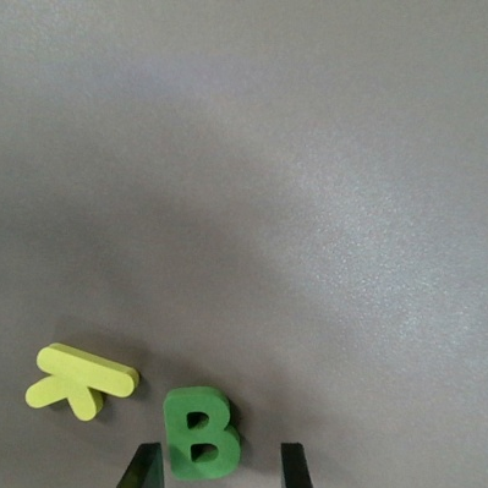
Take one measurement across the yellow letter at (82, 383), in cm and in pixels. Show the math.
Actual size ≈ 2.1 cm
Edges: (74, 413), (92, 354)
Apparent size = √((92 − 74)² + (413 − 354)²) = 62 px
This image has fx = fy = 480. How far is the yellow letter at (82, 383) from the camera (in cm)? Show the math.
Distance = focal length × actual size / apparent size = 480 × 2.1 / 62 = 16.3 cm
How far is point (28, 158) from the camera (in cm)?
15.4
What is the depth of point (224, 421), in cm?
16.0
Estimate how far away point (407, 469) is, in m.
0.169
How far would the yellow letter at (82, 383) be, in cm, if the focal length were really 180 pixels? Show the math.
Distance = focal length × actual size / apparent size = 180 × 2.1 / 62 = 6.1 cm
